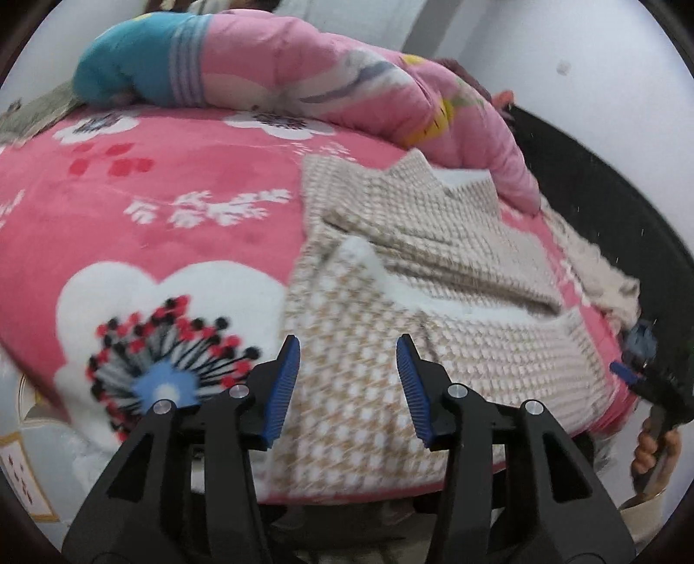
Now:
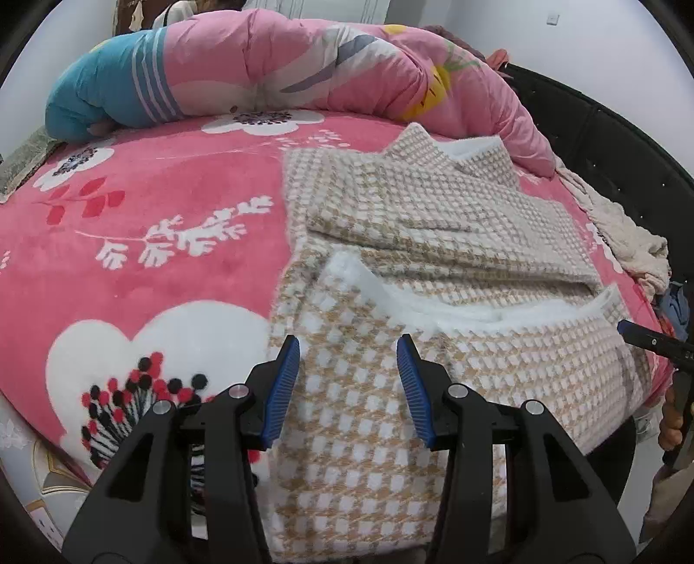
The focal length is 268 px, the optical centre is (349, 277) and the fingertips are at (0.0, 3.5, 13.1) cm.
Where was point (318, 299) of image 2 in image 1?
[333, 267]
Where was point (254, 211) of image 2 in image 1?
[275, 199]
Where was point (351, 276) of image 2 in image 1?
[361, 254]
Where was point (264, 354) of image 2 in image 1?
[282, 309]
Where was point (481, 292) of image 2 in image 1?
[455, 293]
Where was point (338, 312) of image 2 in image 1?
[348, 278]
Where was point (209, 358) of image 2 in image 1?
[233, 305]
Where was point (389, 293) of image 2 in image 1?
[386, 276]
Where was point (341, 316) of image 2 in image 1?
[350, 282]
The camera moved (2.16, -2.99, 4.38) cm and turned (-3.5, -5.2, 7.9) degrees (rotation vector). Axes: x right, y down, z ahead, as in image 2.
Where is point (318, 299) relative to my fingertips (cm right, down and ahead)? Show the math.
Match in image 1: (333, 267)
Lens distortion: small
Corrected for the turn = (333, 267) rotated by (3.5, 5.2, -7.9) degrees = (355, 251)
Parallax in y = 251 − 299 = -48 px
Pixels from centre = 251 − 277 = -26 px
Depth = (focal length × move down − pixels from centre × move ahead) ÷ parallax = (268 × (-2.99) − (-26) × 4.38) ÷ (-48) = (-801.32 − (-113.88)) ÷ (-48) = -687.44 ÷ (-48) = 14.3 cm
Right of the camera = (x − centre x) × depth ÷ focal length = (318 − 349) × 14.3 ÷ 268 = -1.7 cm
Down from the camera = (y − centre y) × depth ÷ focal length = (299 − 277) × 14.3 ÷ 268 = 1.2 cm
Offset = (right, down, depth) − fingertips = (-1.7, 1.2, 14.3) − (0.0, 3.5, 13.1) = (-1.7, -2.3, 1.2) cm
Between the fingers? no
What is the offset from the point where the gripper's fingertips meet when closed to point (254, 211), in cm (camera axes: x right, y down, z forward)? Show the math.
Match in image 1: (275, 199)
Lens distortion: small
Corrected for the turn = (275, 199) rotated by (3.5, 5.2, -7.9) degrees = (288, 192)
Parallax in x = 288 − 254 = 34 px
Pixels from centre = 288 − 349 = -61 px
Depth = (focal length × move right − pixels from centre × move ahead) ÷ parallax = (268 × 2.16 − (-61) × 4.38) ÷ 34 = (578.88 − (-267.18)) ÷ 34 = 846.06 ÷ 34 = 24.9 cm
Right of the camera ≈ -9.4 cm
Down from the camera ≈ -6.6 cm
Offset = (right, down, depth) − fingertips = (-9.4, -6.6, 24.9) − (0.0, 3.5, 13.1) = (-9.4, -10.1, 11.8) cm
Between the fingers? no
